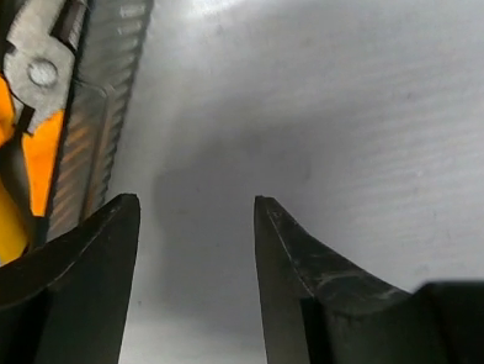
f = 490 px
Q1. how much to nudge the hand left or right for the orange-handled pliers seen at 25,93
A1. It comes to 50 millimeters left.

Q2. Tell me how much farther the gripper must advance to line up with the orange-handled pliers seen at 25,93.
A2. It's 23 millimeters.

